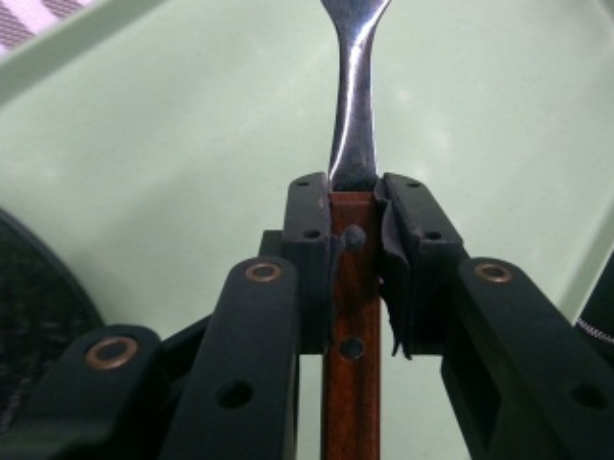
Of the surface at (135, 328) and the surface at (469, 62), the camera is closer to the surface at (135, 328).
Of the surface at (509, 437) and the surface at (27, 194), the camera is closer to the surface at (509, 437).
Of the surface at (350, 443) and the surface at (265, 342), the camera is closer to the surface at (265, 342).
